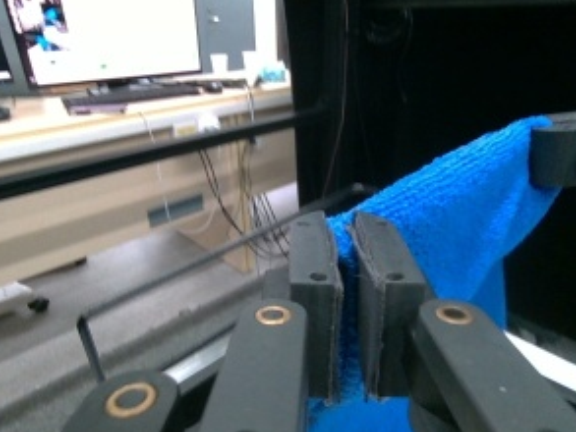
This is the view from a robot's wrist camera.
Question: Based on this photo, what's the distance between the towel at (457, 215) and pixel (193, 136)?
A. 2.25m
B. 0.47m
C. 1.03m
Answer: C

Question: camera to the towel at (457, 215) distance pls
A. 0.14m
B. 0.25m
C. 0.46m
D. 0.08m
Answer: A

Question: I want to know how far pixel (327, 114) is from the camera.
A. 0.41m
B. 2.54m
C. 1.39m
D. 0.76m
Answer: C

